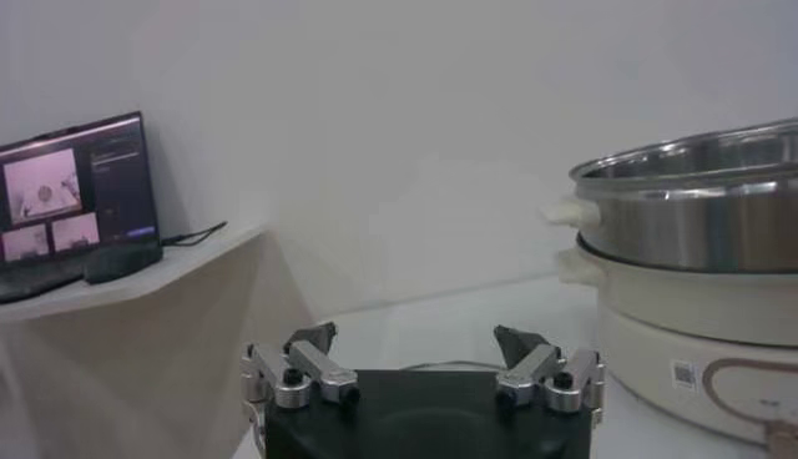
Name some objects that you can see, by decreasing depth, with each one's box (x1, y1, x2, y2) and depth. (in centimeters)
- black laptop: [0, 112, 158, 303], 78.5 cm
- black computer mouse: [84, 242, 163, 284], 53.2 cm
- white electric cooker: [544, 120, 798, 458], 31.5 cm
- stainless steel steamer pot: [547, 118, 798, 273], 29.1 cm

